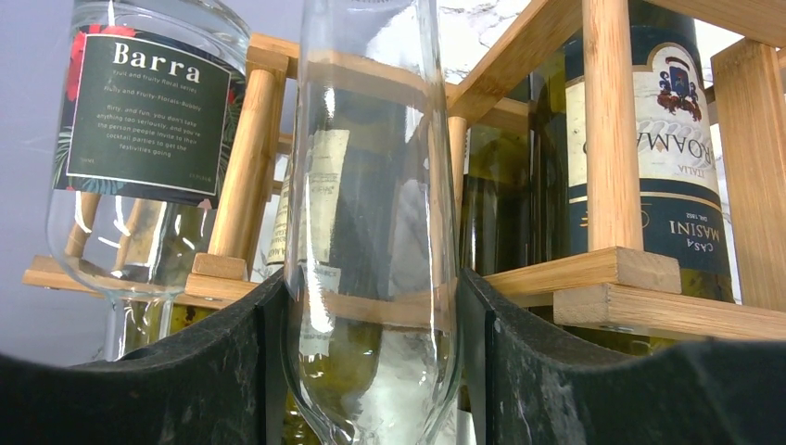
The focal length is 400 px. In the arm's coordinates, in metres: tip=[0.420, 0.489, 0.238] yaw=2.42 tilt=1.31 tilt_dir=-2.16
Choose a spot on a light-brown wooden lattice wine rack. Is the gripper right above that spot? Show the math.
Light-brown wooden lattice wine rack: at (610, 287)
Where the gripper would land: (381, 276)
Gap right in the image: about 0.073 m
Gap up in the image: about -0.018 m
Image right, in the arm's axes = (cos(yaw), sin(yaw)) = (cos(2.42), sin(2.42)) = (-0.751, 0.661)
Image up, in the arm's axes = (-sin(yaw), cos(yaw)) = (-0.661, -0.751)
Move = gap right * image right + gap up * image up = 0.073 * (-0.751, 0.661) + (-0.018) * (-0.661, -0.751) = (-0.043, 0.062) m
Target = tip + move = (0.420, 0.489) + (-0.043, 0.062) = (0.377, 0.551) m
Length of the move = sqrt((-0.043)^2 + 0.062^2) = 0.075 m
Lined up (within 0.02 m)? 0.075 >= 0.02, so no
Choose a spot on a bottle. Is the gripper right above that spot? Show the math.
Bottle: at (680, 201)
Where the gripper would land: (381, 276)
Gap right in the image: about 0.102 m
Gap up in the image: about 0.020 m
Image right, in the arm's axes = (cos(yaw), sin(yaw)) = (cos(2.42), sin(2.42)) = (-0.751, 0.661)
Image up, in the arm's axes = (-sin(yaw), cos(yaw)) = (-0.661, -0.751)
Move = gap right * image right + gap up * image up = 0.102 * (-0.751, 0.661) + 0.020 * (-0.661, -0.751) = (-0.090, 0.052) m
Target = tip + move = (0.420, 0.489) + (-0.090, 0.052) = (0.330, 0.541) m
Length of the move = sqrt((-0.090)^2 + 0.052^2) = 0.104 m
Lined up (within 0.02 m)? 0.104 >= 0.02, so no
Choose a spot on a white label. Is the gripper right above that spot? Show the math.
White label: at (672, 116)
Where the gripper would land: (381, 276)
Gap right in the image: about 0.108 m
Gap up in the image: about 0.055 m
Image right, in the arm's axes = (cos(yaw), sin(yaw)) = (cos(2.42), sin(2.42)) = (-0.751, 0.661)
Image up, in the arm's axes = (-sin(yaw), cos(yaw)) = (-0.661, -0.751)
Move = gap right * image right + gap up * image up = 0.108 * (-0.751, 0.661) + 0.055 * (-0.661, -0.751) = (-0.117, 0.030) m
Target = tip + move = (0.420, 0.489) + (-0.117, 0.030) = (0.303, 0.519) m
Length of the move = sqrt((-0.117)^2 + 0.030^2) = 0.121 m
Lined up (within 0.02 m)? 0.121 >= 0.02, so no
